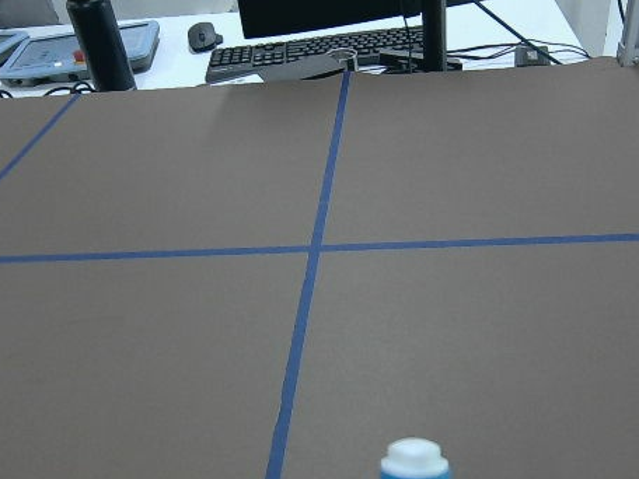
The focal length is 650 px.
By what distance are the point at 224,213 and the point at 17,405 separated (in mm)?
271

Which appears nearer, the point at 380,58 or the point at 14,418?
the point at 14,418

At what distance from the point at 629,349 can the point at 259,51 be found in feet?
3.34

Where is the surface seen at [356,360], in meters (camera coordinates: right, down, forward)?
(0.028, 0.092, 0.486)

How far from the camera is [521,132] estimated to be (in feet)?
2.43

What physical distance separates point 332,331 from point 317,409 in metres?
0.08

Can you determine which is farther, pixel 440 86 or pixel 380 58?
pixel 380 58

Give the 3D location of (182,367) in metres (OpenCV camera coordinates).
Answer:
(-0.106, 0.100, 0.505)

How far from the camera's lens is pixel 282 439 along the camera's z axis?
436 mm

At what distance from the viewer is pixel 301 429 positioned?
0.44 meters

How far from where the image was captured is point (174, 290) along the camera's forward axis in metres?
0.58

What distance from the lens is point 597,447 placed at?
39.8 centimetres

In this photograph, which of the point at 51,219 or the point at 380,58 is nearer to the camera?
the point at 51,219

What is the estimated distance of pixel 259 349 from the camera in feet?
1.67

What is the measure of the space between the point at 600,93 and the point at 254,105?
17.68 inches

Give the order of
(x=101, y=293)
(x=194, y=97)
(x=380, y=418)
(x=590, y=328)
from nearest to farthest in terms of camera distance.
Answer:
(x=380, y=418), (x=590, y=328), (x=101, y=293), (x=194, y=97)

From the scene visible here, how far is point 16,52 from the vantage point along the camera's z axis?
1.43 m

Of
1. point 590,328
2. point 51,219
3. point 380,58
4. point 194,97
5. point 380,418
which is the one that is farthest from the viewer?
point 380,58

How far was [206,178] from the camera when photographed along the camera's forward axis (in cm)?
74.0

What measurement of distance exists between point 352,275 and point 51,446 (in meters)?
0.27

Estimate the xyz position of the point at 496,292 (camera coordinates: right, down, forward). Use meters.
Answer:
(0.147, 0.044, 0.528)

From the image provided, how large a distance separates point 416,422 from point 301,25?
75.0cm

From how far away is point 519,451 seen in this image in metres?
0.40
